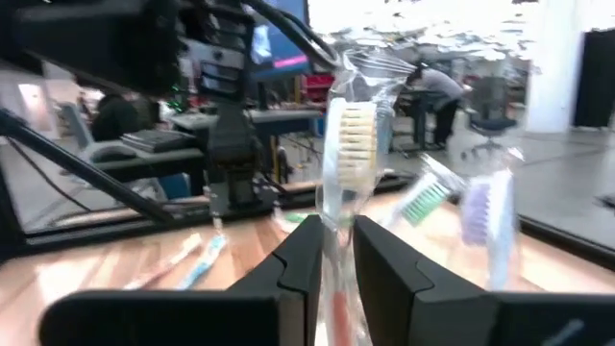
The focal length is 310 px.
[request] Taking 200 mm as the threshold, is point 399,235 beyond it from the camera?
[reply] yes
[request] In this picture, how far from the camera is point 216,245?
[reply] 461 mm
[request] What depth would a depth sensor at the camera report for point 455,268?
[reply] 372 mm
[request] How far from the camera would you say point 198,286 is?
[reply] 369 mm
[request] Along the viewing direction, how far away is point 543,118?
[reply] 5316 mm
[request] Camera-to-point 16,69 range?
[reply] 152 mm
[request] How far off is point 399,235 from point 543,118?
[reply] 6336 mm
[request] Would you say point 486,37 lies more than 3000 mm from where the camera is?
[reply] yes
